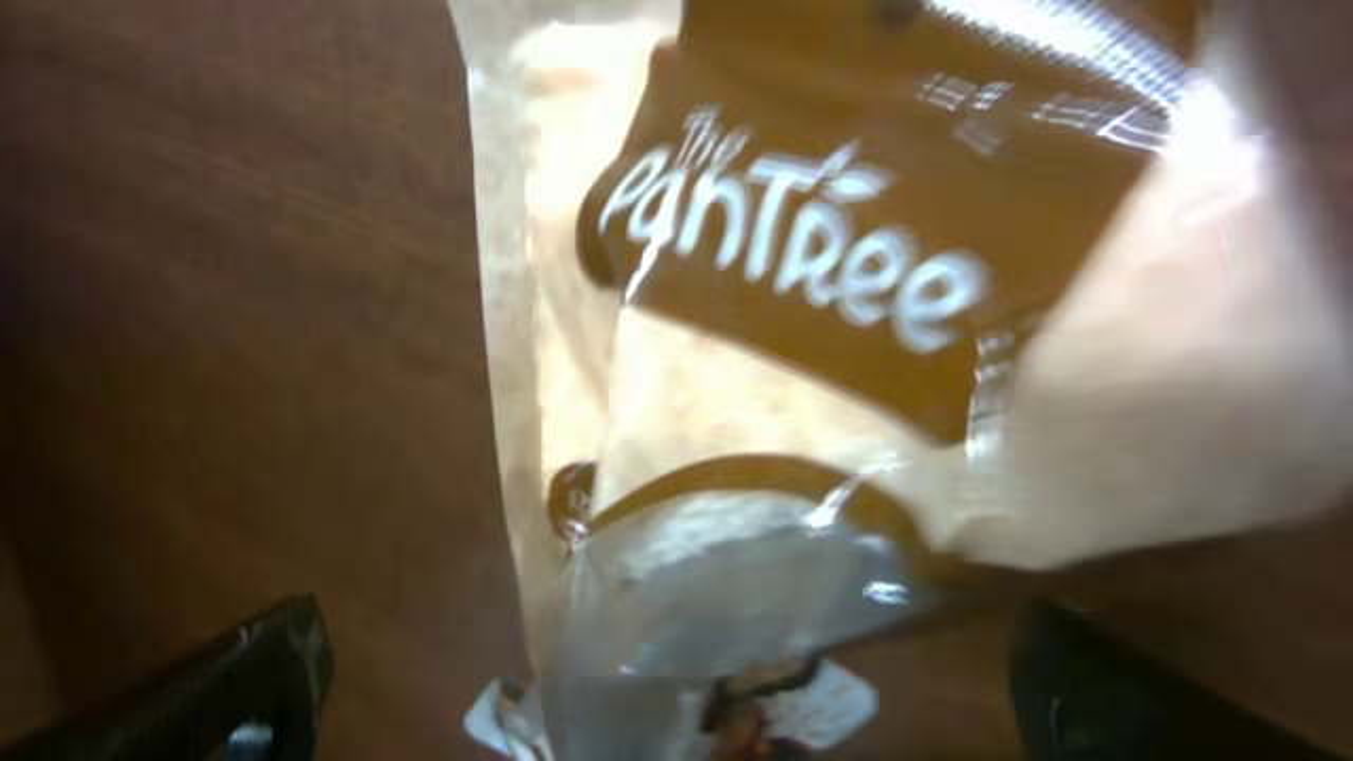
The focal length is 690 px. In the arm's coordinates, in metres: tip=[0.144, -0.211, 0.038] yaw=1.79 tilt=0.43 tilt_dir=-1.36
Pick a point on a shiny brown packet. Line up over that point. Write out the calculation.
Shiny brown packet: pixel (846, 275)
Spot straight below the gripper: (685, 604)
Error right in the image ~ 0.017 m
Error up in the image ~ 0.049 m
Image right, in the arm's axes = (cos(yaw), sin(yaw)) = (cos(1.79), sin(1.79)) = (-0.217, 0.976)
Image up, in the arm's axes = (-sin(yaw), cos(yaw)) = (-0.976, -0.217)
Move = error right * image right + error up * image up = 0.017 * (-0.217, 0.976) + 0.049 * (-0.976, -0.217) = (-0.052, 0.006) m
Target = tip + move = (0.144, -0.211) + (-0.052, 0.006) = (0.092, -0.205) m
Distance to move = sqrt((-0.052)**2 + 0.006**2) = 0.052 m
Already lined up (within 0.02 m)? 0.052 >= 0.02, so no
